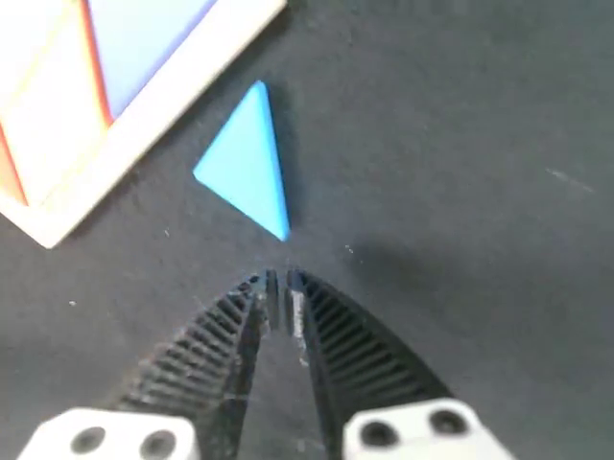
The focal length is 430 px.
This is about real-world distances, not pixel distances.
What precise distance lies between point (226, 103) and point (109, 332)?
116 millimetres

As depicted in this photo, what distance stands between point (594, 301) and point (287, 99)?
116 mm

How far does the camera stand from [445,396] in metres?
0.084

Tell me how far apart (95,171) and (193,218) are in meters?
0.034

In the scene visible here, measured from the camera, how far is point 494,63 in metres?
0.110

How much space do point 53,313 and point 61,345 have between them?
0.75 inches

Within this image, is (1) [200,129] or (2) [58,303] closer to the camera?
(1) [200,129]

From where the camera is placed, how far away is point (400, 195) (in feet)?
0.434

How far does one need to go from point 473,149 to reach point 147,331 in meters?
0.142

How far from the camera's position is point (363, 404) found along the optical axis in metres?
0.083

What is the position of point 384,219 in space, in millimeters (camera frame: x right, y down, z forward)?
(26, -1, 137)

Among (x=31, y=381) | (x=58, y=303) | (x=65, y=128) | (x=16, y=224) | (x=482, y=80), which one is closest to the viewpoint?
(x=482, y=80)

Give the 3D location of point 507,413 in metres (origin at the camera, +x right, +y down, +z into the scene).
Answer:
(0.081, 0.074, 0.171)

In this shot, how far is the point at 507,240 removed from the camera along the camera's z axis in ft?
0.440

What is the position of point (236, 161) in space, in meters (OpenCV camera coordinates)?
(-0.019, -0.019, 0.130)

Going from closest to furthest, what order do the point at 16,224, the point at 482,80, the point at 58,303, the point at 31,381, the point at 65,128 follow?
the point at 482,80 → the point at 65,128 → the point at 16,224 → the point at 58,303 → the point at 31,381

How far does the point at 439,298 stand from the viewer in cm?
14.9

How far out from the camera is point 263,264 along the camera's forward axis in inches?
6.06

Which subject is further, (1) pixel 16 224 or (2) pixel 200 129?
(1) pixel 16 224

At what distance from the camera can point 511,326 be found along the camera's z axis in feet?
0.492

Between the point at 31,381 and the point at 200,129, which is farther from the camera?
the point at 31,381

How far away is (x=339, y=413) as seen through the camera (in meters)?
0.081
